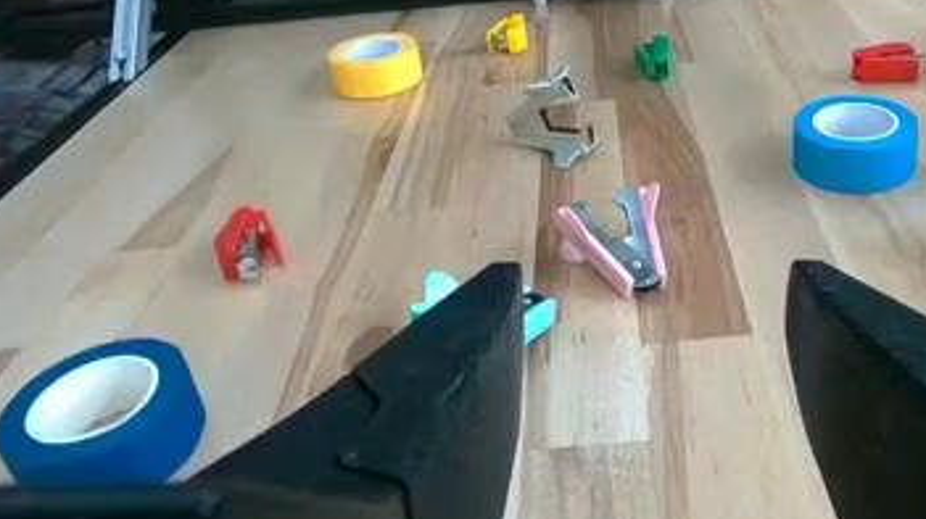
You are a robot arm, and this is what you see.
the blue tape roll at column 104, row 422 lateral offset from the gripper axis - 180mm left
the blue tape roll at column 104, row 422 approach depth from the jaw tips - 148mm
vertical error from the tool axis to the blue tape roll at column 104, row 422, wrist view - 138mm down
